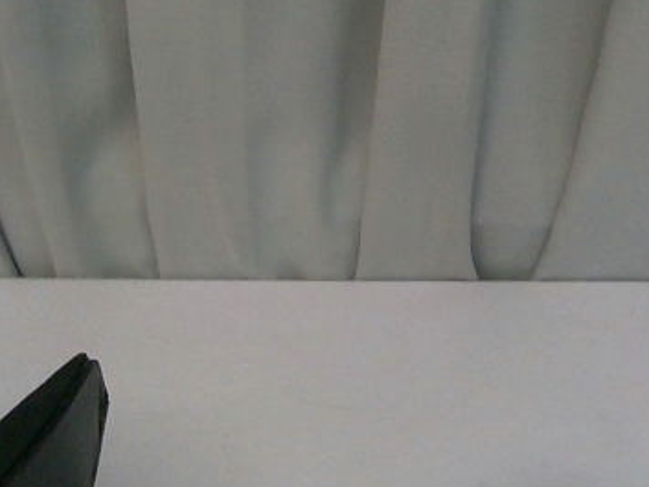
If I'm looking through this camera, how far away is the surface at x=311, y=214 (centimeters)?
49 cm

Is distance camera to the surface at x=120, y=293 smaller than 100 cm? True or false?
True

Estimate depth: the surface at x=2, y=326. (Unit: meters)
0.50 m

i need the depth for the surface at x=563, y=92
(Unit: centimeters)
44 cm

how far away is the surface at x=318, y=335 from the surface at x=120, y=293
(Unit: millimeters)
149 mm

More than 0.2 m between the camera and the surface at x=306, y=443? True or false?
True

